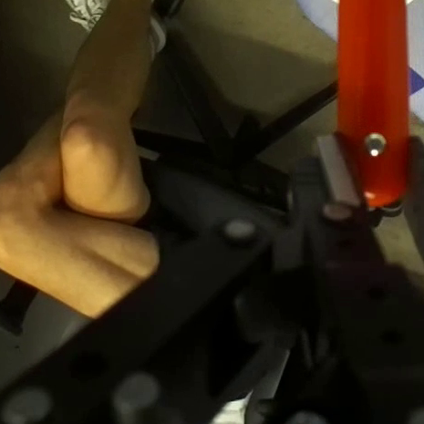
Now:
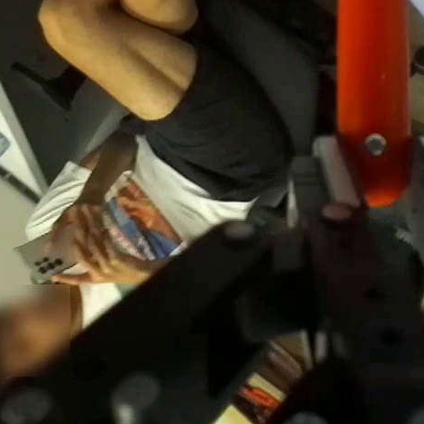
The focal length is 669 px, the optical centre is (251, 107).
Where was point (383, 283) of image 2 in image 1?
on the gripper
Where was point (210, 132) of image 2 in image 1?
hidden
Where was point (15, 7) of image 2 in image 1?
out of view
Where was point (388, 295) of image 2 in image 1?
on the gripper
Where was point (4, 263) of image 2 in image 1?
out of view
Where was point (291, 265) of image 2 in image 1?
on the gripper
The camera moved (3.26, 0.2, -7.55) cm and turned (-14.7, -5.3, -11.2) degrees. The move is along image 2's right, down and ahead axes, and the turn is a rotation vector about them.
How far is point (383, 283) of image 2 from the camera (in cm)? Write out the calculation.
In image 1: it moves with the camera, so can't triangulate
Estimated depth ≈ 9.9 cm
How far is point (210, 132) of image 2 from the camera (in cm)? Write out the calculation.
In image 1: hidden, so can't triangulate
Estimated depth ≈ 116.9 cm
